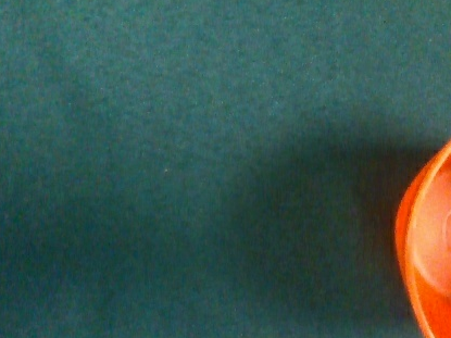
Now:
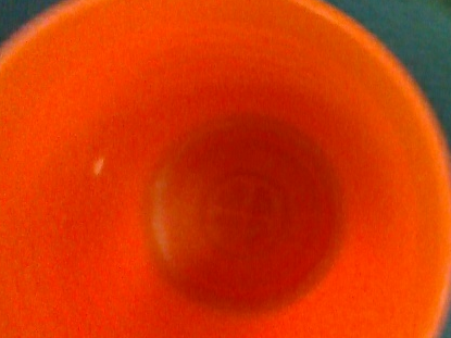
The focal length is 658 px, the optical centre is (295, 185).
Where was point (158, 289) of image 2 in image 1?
[442, 313]
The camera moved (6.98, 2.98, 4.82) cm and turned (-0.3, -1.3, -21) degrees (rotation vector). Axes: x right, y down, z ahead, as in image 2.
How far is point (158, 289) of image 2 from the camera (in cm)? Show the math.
Match in image 1: (442, 313)
Lens distortion: small
Without the rotation = (442, 313) rotated by (0.3, 1.3, 21) degrees = (402, 357)
Disparity in x = 402 - 158 = 244 px
Pixels from centre = 402 - 295 = 107 px
Depth = (focal length * move right - pixels from centre * move ahead) / disparity = (658 * 6.98 - 107 * 4.82) / 244 = (4592.84 - 515.74) / 244 = 4077.1 / 244 = 16.7 cm
